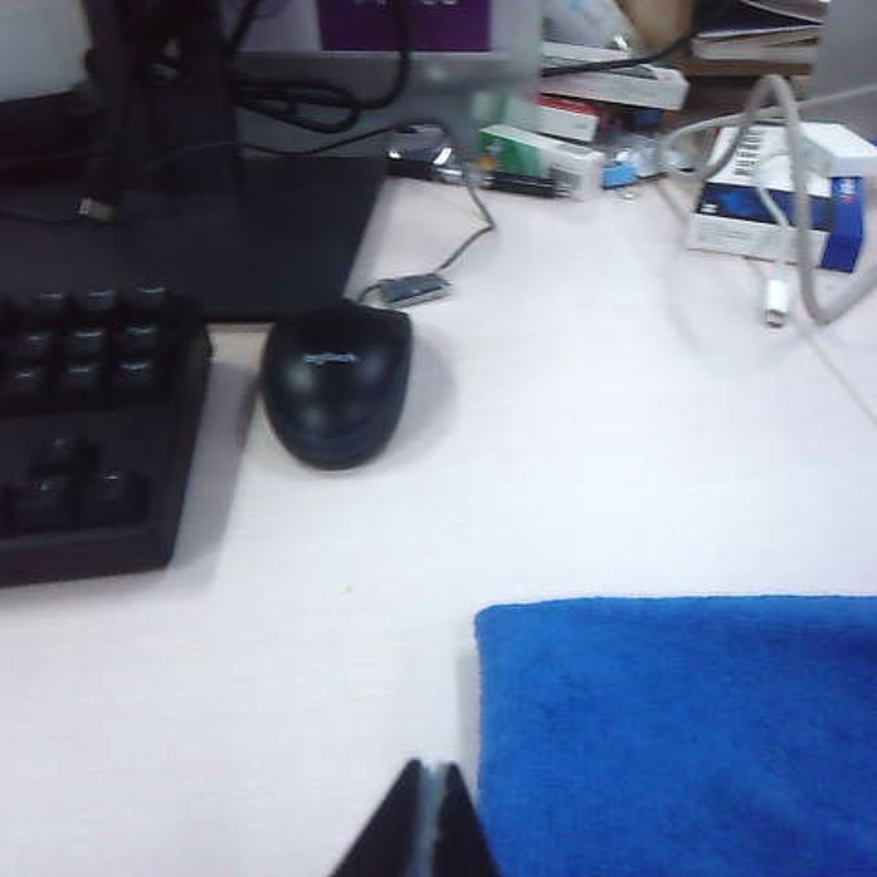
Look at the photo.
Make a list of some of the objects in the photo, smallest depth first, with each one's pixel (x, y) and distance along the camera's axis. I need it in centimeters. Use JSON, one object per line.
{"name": "black computer mouse", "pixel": [335, 377], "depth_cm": 32.8}
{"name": "white cable", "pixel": [777, 287], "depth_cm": 43.6}
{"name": "blue and white box", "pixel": [729, 214], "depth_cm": 48.7}
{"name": "black cable", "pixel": [276, 97], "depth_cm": 54.1}

